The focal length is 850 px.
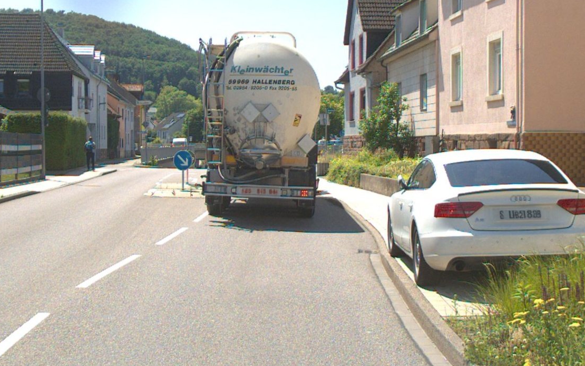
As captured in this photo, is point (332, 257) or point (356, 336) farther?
point (332, 257)

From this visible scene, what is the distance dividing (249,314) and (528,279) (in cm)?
264

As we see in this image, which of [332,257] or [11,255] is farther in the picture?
[332,257]

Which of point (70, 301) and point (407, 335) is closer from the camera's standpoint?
point (407, 335)

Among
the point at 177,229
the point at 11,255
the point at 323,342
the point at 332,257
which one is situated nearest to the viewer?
the point at 323,342

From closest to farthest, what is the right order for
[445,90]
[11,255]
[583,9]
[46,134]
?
[11,255] → [583,9] → [445,90] → [46,134]

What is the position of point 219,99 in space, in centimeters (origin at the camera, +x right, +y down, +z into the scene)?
(-150, -161, 1727)

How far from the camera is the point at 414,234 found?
9.65 meters

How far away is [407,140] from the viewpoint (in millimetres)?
34870

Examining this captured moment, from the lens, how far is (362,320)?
784 cm

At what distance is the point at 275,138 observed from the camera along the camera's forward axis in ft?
56.4

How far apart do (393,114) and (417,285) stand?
1046 inches

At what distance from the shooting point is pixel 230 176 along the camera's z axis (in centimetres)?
1732

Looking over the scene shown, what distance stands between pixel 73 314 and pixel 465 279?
13.9ft

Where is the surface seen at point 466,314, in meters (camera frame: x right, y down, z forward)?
(1.51, 1.09, 7.58)

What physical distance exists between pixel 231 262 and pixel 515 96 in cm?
1442

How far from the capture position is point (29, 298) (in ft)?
27.2

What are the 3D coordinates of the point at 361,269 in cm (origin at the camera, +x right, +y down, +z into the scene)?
(90, 108, 1126)

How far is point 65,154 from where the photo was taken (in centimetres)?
4082

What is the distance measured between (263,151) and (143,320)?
9502 mm

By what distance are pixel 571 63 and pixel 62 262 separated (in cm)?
1611

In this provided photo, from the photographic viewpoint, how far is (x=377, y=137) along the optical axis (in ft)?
116

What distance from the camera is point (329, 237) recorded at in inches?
616
